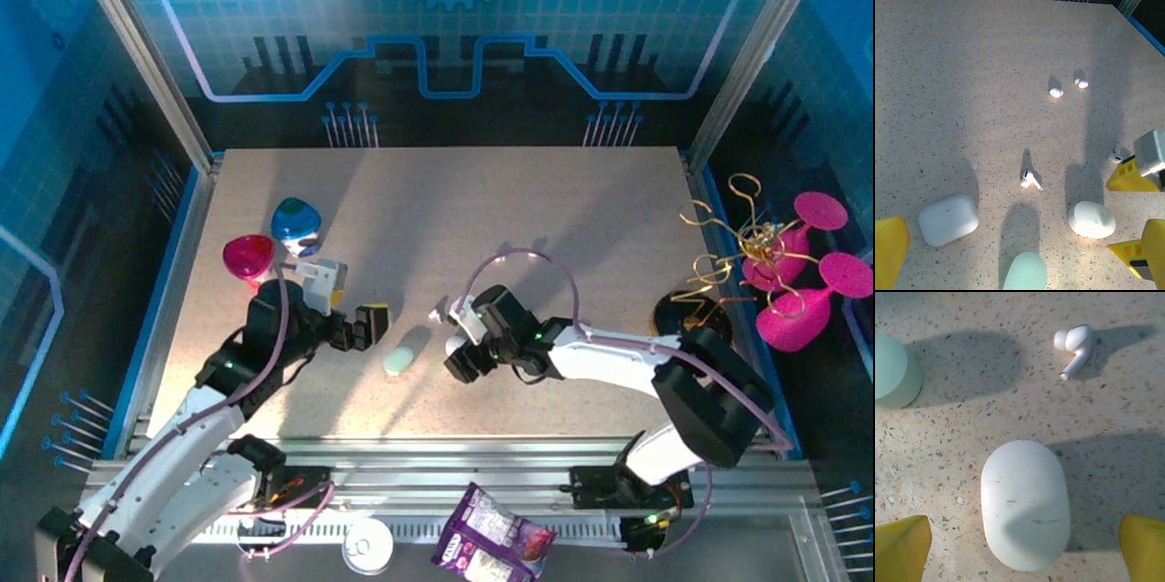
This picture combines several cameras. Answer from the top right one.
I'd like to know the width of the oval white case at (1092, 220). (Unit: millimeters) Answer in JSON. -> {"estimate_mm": 43}
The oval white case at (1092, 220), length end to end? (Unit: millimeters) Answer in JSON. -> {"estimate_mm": 61}
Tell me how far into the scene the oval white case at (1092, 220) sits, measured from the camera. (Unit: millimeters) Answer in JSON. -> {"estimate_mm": 288}
